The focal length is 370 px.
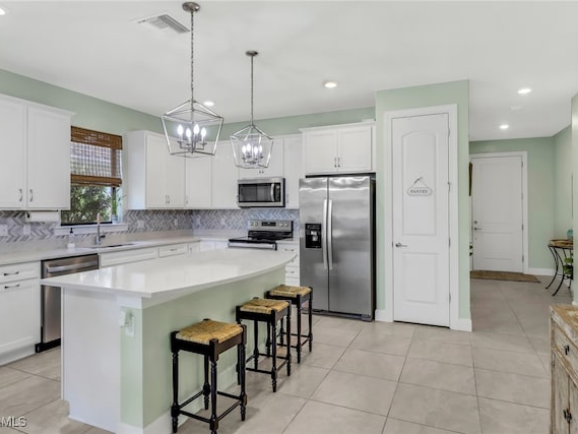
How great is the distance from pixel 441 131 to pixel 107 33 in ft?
11.2

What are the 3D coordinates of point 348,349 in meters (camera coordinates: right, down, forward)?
(0.57, 1.27, 3.58)

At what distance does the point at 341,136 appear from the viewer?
482 cm

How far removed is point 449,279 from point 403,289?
1.68ft

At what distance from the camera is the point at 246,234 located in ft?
19.9

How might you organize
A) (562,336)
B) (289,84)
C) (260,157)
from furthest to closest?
(289,84), (260,157), (562,336)

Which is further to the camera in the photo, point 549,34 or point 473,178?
point 473,178

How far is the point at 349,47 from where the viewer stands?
325cm

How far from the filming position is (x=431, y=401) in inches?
103

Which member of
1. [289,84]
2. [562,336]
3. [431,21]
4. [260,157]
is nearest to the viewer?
[562,336]

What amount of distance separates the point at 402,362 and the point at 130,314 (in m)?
2.35

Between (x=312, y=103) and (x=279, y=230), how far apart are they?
1.93 meters

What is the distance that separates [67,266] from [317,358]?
102 inches

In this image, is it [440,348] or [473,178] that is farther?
[473,178]

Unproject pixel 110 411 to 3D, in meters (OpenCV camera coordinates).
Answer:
(-1.08, 1.17, 2.22)

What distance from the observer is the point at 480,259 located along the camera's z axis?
7.81 metres

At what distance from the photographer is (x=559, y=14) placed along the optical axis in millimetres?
2737

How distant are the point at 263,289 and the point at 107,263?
1.92 m

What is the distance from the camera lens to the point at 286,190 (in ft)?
17.9

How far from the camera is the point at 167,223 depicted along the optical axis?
19.6 ft

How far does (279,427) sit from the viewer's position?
2286 mm

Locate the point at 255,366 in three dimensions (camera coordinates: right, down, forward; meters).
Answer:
(-0.27, 1.21, 3.01)

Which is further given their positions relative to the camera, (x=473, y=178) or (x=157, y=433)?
(x=473, y=178)
